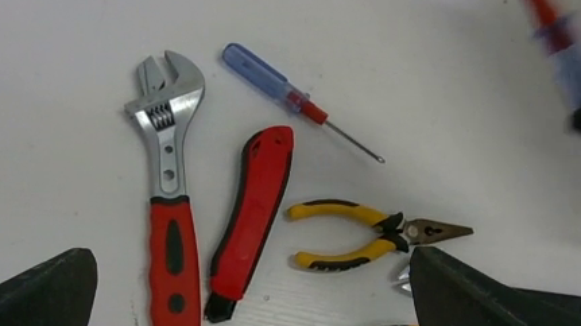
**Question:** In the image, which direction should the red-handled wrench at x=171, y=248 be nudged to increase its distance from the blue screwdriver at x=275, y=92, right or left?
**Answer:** left

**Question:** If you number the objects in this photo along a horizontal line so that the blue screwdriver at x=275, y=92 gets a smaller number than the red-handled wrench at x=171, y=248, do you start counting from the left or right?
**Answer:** right

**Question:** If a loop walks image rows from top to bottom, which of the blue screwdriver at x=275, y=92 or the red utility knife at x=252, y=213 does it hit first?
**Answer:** the blue screwdriver

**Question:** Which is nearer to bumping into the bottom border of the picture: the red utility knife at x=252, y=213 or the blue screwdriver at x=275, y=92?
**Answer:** the red utility knife

